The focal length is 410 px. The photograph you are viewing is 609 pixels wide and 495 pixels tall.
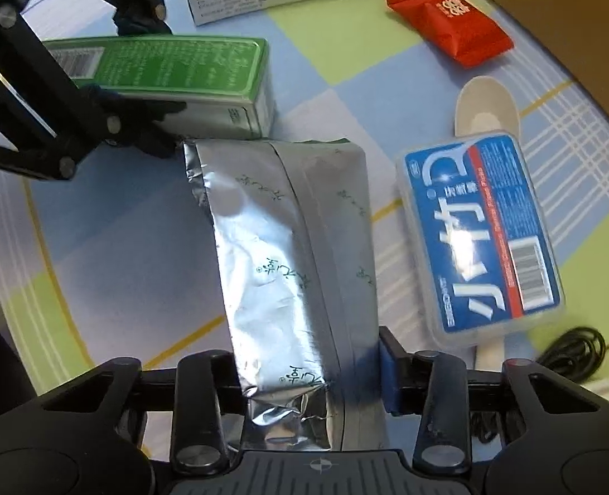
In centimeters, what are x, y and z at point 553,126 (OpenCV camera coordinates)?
(13.9, -6.7, 19.7)

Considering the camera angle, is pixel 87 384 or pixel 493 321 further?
pixel 493 321

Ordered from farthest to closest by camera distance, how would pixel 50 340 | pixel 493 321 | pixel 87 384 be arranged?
pixel 50 340
pixel 493 321
pixel 87 384

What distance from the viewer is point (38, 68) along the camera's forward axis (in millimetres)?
94

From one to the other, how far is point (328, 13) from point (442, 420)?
22.6 cm

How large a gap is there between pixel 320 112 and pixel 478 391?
15.7 centimetres

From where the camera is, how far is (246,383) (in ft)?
0.304

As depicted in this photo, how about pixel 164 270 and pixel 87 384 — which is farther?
pixel 164 270

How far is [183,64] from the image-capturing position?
0.449ft

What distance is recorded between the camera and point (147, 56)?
5.43 inches

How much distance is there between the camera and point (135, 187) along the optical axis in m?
0.194

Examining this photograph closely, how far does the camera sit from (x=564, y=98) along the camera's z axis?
202 mm

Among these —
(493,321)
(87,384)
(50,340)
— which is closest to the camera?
(87,384)

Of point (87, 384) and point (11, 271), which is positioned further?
point (11, 271)

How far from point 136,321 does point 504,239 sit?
0.523 ft

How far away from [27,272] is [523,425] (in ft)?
0.734

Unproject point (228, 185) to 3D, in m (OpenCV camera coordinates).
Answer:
(-0.018, -0.014, 0.096)

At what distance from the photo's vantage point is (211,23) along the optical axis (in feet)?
0.717

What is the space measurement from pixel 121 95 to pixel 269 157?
0.248 ft

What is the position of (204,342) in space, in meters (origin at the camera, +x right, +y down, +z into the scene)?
(-0.043, 0.041, 0.175)

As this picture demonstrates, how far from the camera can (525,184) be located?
0.148 meters

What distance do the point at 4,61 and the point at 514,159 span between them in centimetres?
18.3

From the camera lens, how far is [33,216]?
7.62 inches
